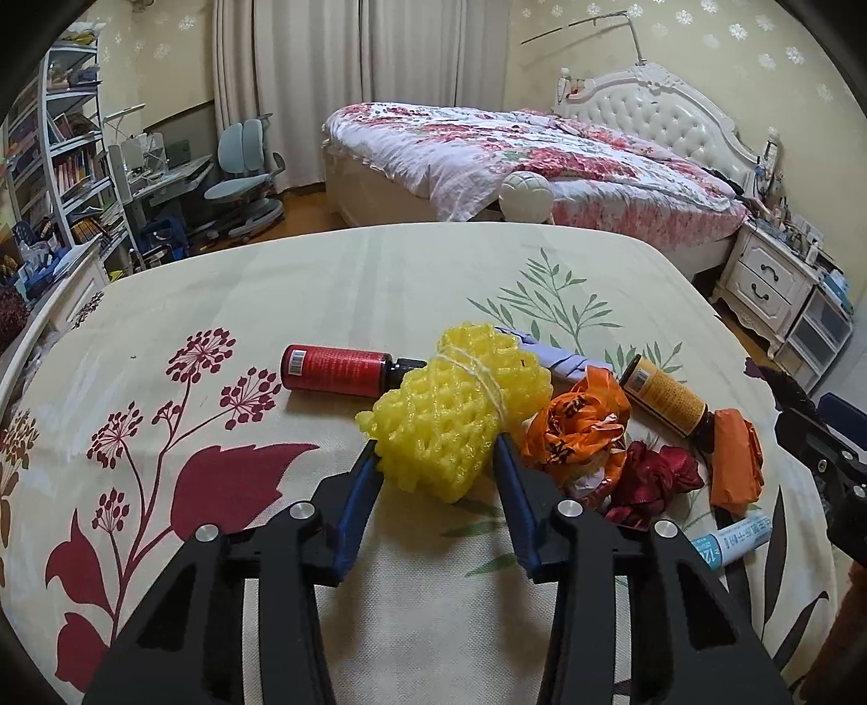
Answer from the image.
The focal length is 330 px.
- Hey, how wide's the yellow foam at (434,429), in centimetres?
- 3.8 cm
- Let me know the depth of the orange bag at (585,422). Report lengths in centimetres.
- 11.3 cm
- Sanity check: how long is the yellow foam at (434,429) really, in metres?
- 0.068 m
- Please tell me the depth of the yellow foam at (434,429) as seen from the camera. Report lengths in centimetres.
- 10.3 cm
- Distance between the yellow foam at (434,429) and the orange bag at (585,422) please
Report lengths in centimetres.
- 5.7 cm
